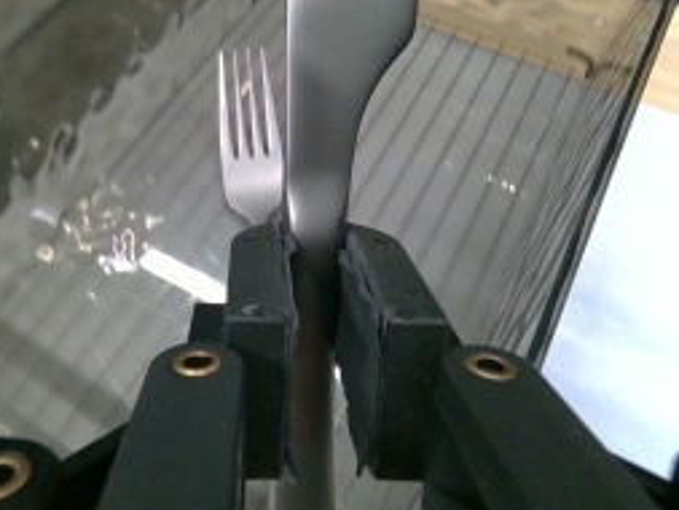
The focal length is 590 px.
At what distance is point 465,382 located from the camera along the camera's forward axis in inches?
2.74

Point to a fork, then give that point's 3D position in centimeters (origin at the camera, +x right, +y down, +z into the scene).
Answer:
[250, 135], at (-3.5, -4.7, 22.6)

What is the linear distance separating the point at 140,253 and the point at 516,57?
177 millimetres

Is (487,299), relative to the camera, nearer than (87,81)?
No

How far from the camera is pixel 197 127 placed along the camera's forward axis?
227mm

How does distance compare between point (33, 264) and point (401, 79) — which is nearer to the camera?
point (33, 264)

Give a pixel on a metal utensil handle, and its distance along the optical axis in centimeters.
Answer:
(342,68), 9.1 centimeters

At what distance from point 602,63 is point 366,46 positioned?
0.185 m

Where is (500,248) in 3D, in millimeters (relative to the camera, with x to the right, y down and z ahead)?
(55, -3, 214)

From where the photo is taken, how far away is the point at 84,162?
0.655ft

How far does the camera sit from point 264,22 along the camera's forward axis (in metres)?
0.257

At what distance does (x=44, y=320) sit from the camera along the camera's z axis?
186mm

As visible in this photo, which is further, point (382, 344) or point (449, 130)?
point (449, 130)

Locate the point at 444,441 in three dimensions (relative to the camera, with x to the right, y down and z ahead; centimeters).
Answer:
(1.2, 2.2, 7.4)

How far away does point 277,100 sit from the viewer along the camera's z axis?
9.37 inches

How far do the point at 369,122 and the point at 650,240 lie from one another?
10.8 centimetres

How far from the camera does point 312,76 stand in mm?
90

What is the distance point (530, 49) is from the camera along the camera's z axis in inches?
10.15
